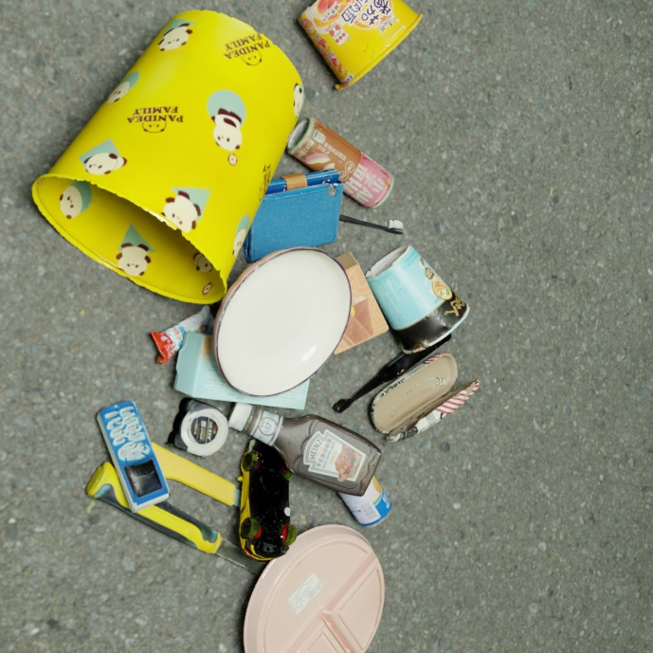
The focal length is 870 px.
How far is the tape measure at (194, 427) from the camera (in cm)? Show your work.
Opposite edges: (174, 420), (226, 438)
Actual span across the line of sight: about 6.9 cm
Span in the image = sqrt((226 - 174)^2 + (438 - 420)^2) = 55 px
Distance = focal length * actual span / span in the image = 870 * 6.9 / 55 = 109.1 cm
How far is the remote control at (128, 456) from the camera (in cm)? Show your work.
Opposite edges: (113, 404), (152, 506)
Actual span across the line of sight: about 12.8 cm
Span in the image = sqrt((152 - 113)^2 + (506 - 404)^2) = 109 px
Distance = focal length * actual span / span in the image = 870 * 12.8 / 109 = 102.2 cm
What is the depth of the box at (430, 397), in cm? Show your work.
Opposite edges: (372, 425), (458, 367)
Actual span across the line of sight: about 14.5 cm
Span in the image = sqrt((458 - 372)^2 + (425 - 367)^2) = 104 px
Distance = focal length * actual span / span in the image = 870 * 14.5 / 104 = 121.3 cm
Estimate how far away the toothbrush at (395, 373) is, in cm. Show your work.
Opposite edges: (342, 412), (448, 334)
Actual span across the line of sight: about 18.3 cm
Span in the image = sqrt((448 - 342)^2 + (412 - 334)^2) = 132 px
Distance = focal length * actual span / span in the image = 870 * 18.3 / 132 = 120.6 cm
